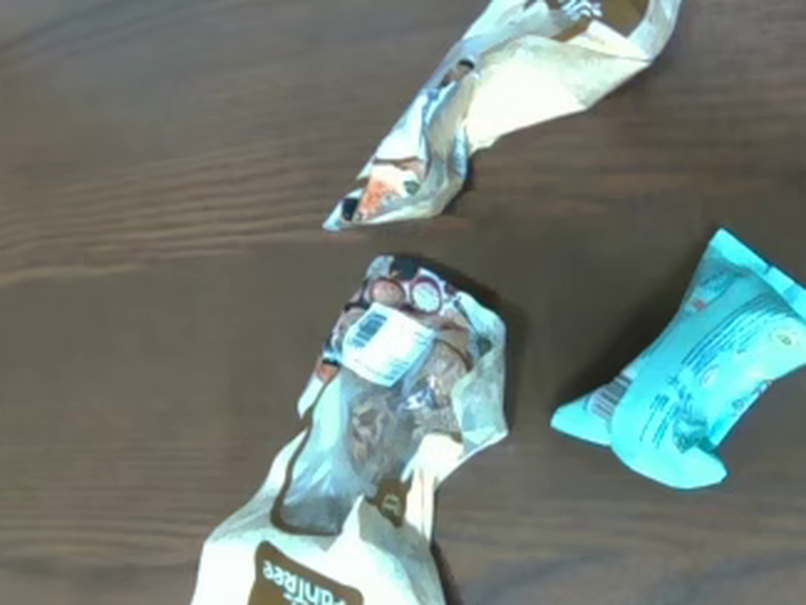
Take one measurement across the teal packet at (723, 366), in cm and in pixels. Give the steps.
Real size ~ 11.4 cm
Edges: (632, 468), (797, 285)
Size in pixels = sqrt((797 - 632)**2 + (468 - 285)**2) = 246 px
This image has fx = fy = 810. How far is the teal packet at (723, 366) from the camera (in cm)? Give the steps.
Depth = focal length * real size / size in pixels = 810 * 11.4 / 246 = 37.5 cm
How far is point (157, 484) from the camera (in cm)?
47.2
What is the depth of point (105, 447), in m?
0.492
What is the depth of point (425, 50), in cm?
50.4
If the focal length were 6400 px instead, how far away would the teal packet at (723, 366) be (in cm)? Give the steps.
Depth = focal length * real size / size in pixels = 6400 * 11.4 / 246 = 296.6 cm
